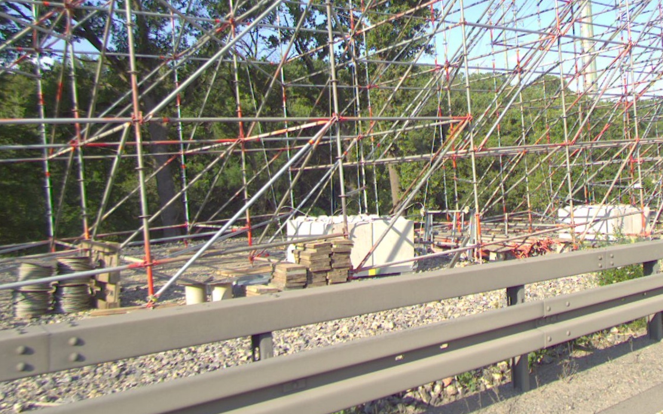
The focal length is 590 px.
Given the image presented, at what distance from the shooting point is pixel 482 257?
11.4m

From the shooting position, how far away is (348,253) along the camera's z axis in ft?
25.7

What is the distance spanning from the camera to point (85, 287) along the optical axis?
8.87 metres

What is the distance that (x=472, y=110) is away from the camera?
9.32 meters

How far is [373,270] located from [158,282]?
3.39 metres

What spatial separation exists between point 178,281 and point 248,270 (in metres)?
1.19

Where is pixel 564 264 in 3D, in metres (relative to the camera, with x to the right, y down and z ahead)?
(4.12, 0.99, 10.17)

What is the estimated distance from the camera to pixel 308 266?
766cm

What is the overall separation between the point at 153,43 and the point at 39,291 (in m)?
21.2

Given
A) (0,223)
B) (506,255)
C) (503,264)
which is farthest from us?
(0,223)

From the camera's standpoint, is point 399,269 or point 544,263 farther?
point 544,263

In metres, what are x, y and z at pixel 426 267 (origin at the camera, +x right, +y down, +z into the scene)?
(1.64, 1.01, 10.08)

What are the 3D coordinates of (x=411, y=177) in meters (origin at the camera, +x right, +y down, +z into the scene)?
(4.03, -1.38, 29.25)

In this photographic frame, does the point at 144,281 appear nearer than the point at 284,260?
No

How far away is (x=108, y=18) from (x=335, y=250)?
12.8 feet

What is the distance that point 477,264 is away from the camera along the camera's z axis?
30.8 feet

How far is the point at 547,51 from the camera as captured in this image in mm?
10321

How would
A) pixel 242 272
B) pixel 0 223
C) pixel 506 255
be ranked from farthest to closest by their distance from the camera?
1. pixel 0 223
2. pixel 506 255
3. pixel 242 272

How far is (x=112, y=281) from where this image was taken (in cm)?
943

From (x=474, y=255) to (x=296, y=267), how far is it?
4621 mm

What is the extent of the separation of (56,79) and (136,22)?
87.3 ft

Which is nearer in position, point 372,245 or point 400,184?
point 372,245

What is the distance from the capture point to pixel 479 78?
15879 mm
